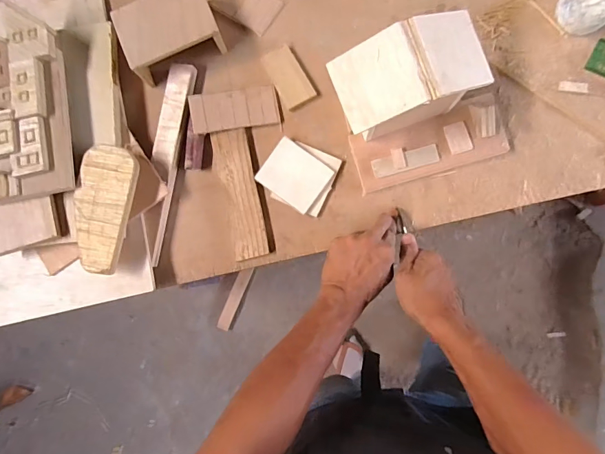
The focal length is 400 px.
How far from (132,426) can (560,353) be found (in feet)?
4.562

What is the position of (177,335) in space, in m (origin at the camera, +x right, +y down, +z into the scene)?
(-0.429, 0.370, 1.332)

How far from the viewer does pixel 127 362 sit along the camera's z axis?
52.65 inches

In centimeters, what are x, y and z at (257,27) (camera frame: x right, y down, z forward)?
(-6.8, -29.2, 57.9)

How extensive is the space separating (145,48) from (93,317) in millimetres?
1145

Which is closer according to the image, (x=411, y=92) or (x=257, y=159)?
(x=411, y=92)

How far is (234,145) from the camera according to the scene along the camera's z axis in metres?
0.566

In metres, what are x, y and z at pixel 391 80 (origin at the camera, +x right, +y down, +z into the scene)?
(0.094, -0.157, 0.429)

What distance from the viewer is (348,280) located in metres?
0.494

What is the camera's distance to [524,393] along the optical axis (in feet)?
1.255

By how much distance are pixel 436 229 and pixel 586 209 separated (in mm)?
437

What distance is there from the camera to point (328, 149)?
1.877 feet

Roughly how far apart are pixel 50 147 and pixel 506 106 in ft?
2.024

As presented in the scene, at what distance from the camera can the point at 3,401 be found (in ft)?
4.227

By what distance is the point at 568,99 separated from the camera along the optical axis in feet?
1.811

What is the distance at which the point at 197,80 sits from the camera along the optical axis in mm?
587

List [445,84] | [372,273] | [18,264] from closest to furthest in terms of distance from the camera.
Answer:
[445,84]
[372,273]
[18,264]

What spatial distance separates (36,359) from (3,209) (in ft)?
3.622

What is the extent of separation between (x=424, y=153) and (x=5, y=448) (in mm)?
1618

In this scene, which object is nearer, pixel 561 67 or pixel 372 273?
pixel 372 273

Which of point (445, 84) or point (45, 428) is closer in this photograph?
point (445, 84)

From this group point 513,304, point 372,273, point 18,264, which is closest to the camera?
point 372,273

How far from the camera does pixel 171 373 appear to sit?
1.324 meters
